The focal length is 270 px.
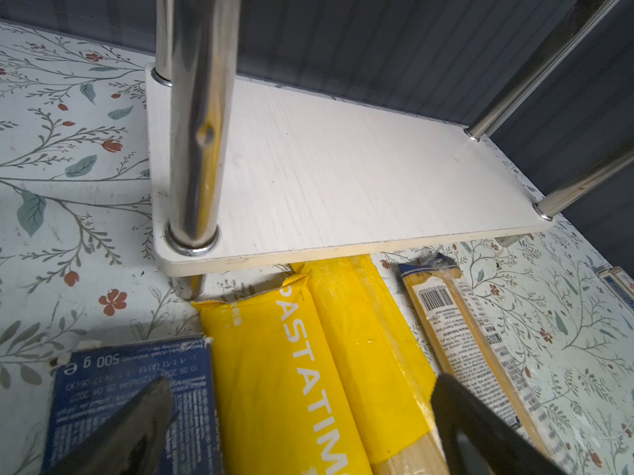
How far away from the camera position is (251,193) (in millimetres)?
189

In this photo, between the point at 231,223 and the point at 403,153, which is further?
the point at 403,153

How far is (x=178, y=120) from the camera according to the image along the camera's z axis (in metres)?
0.095

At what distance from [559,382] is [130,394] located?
0.411 metres

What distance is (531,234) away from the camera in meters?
0.495

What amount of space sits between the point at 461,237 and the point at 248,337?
22.7 centimetres

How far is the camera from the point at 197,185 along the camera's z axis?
0.116 m

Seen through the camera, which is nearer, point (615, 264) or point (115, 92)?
point (115, 92)

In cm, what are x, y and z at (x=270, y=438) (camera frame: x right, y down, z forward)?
(-2.6, 10.4, 14.6)

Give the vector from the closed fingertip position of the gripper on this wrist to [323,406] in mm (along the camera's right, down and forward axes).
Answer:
(9, 48, 70)

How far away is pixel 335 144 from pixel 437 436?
0.241 meters

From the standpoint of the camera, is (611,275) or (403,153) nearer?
(403,153)

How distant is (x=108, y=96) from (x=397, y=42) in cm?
48.4

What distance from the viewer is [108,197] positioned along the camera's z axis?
211mm

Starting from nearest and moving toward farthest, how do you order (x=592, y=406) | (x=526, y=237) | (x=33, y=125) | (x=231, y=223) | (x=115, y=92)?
(x=231, y=223) → (x=33, y=125) → (x=115, y=92) → (x=592, y=406) → (x=526, y=237)

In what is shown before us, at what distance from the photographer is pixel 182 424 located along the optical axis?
0.128 m

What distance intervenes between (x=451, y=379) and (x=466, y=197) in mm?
280

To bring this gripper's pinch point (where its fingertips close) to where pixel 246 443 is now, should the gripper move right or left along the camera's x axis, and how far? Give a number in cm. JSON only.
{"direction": "left", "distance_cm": 3.3}

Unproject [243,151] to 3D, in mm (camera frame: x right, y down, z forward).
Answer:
(-59, -65, 211)

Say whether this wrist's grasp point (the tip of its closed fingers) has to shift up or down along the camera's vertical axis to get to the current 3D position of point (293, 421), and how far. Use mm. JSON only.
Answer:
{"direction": "down", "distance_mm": 50}

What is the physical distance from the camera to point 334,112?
30.9 centimetres

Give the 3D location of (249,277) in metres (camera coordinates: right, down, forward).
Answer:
(-0.058, 0.032, 0.225)

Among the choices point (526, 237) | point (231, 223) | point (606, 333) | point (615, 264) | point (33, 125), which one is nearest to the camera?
point (231, 223)

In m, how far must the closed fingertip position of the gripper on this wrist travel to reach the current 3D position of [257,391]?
0.077

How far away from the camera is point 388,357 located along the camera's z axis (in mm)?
204

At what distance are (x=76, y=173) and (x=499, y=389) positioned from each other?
1.272ft

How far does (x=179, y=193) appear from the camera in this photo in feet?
0.396
